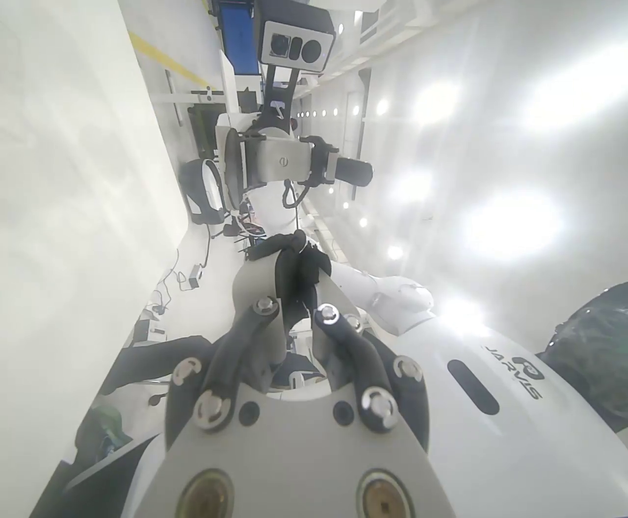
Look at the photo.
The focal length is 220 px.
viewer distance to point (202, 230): 9 ft
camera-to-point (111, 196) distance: 1 ft
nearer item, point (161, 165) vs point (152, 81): point (161, 165)
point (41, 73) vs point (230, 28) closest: point (41, 73)
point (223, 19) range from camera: 14 ft
